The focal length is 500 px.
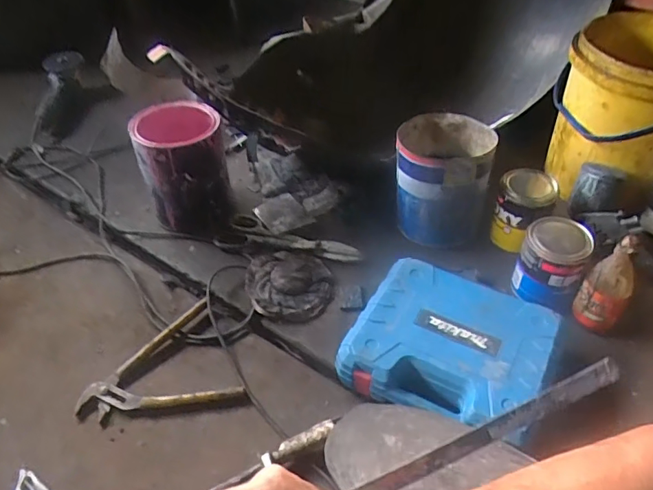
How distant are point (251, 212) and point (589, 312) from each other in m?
0.630

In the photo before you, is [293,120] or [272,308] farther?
[293,120]

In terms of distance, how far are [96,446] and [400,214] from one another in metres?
0.612

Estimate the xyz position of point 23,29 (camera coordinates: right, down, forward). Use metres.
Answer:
(-0.865, -0.617, 1.456)

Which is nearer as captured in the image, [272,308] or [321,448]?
[321,448]

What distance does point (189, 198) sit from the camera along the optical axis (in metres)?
0.946

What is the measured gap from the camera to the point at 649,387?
69.6 centimetres

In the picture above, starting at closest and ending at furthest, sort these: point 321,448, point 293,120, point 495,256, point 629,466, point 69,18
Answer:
point 629,466
point 321,448
point 495,256
point 293,120
point 69,18

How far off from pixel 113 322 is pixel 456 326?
555mm

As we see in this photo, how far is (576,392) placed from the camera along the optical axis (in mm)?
262

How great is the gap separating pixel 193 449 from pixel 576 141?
82.0 cm

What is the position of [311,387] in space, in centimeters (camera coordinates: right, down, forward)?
(-2.3, 21.3, 75.3)

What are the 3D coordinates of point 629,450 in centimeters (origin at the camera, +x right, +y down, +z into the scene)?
(20.0, 13.5, 32.8)

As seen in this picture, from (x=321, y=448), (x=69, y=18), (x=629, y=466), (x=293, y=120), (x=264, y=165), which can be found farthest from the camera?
(x=69, y=18)

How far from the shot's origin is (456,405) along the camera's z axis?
2.182 ft

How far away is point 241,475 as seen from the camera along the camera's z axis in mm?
653

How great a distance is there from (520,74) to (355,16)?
0.383 m

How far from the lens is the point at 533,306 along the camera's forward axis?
0.748m

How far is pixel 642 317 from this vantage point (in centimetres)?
76.9

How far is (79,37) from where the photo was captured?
1449 millimetres

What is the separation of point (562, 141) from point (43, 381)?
0.977 m

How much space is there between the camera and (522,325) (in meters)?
0.732

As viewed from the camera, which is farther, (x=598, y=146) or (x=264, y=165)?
(x=264, y=165)
